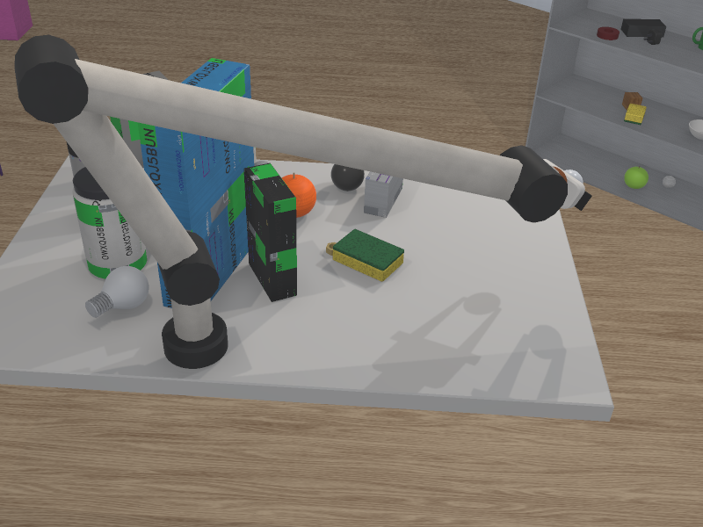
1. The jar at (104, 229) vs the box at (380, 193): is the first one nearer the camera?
Yes
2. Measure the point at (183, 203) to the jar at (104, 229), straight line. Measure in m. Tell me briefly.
0.169 m
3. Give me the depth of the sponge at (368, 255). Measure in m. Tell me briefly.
It's roughly 1.194 m from the lens.
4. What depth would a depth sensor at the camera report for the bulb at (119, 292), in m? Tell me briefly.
Around 1.081 m.
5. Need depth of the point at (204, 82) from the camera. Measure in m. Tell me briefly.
The camera is 1.037 m from the point at (204, 82).
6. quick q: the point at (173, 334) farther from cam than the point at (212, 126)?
Yes
